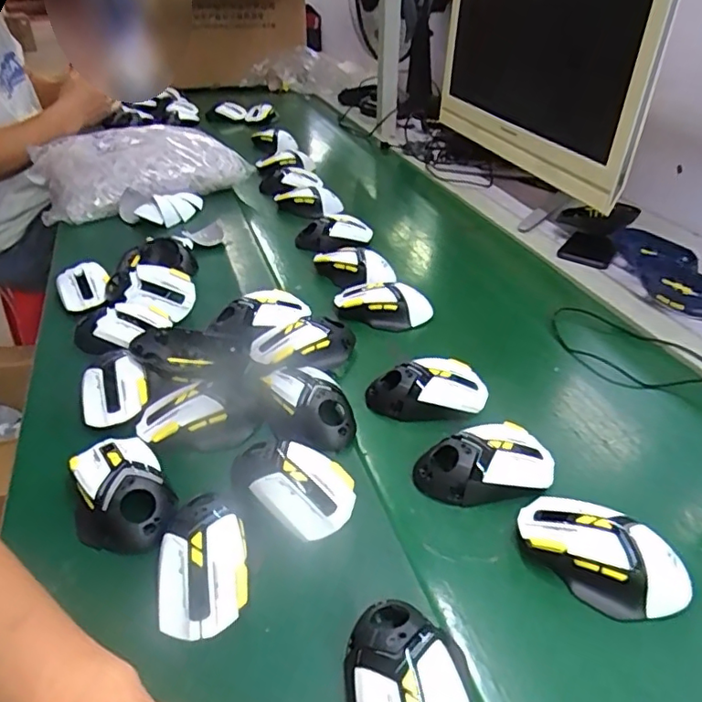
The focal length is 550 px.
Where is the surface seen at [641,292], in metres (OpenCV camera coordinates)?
(0.394, -0.080, 0.749)

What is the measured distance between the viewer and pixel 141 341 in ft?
1.951

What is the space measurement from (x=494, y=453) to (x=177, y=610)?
27.3 centimetres

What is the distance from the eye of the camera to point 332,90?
5.977 ft

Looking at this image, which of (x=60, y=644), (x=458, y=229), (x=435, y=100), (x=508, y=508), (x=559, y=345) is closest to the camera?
(x=60, y=644)

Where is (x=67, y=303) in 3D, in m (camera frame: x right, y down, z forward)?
(-0.361, -0.060, 0.701)

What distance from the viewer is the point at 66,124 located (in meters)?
1.206

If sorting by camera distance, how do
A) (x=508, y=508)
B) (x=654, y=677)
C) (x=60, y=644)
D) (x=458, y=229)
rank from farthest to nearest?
(x=458, y=229), (x=508, y=508), (x=654, y=677), (x=60, y=644)

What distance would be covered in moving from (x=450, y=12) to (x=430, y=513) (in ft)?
4.310

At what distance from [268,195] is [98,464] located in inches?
27.26

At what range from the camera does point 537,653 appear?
375 millimetres

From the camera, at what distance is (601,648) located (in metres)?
0.375

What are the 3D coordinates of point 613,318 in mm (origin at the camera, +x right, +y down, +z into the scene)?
(335, -41, 704)

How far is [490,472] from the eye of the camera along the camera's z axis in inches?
18.35

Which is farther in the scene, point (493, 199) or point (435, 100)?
point (435, 100)

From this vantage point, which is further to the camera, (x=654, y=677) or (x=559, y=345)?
(x=559, y=345)

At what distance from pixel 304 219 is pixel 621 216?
501 mm

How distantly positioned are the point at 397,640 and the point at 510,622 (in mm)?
103

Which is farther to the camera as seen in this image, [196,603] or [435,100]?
[435,100]

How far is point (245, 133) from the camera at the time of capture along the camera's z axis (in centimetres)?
150.8

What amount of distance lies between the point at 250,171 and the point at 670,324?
76.1 centimetres

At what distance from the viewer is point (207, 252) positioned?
830 mm

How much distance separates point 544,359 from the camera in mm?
643
